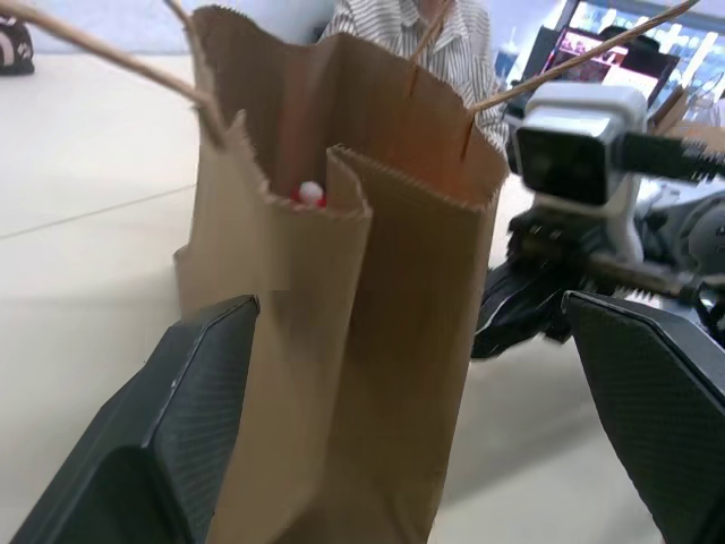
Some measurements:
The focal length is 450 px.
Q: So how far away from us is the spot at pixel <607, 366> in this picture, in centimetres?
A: 8.3
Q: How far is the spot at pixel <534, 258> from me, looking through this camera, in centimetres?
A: 21.4
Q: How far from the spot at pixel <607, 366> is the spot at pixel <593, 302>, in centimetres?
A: 1.4
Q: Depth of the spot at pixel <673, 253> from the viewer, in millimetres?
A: 243
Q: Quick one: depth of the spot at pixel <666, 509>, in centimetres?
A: 6.8
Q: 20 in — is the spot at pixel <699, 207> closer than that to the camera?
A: yes
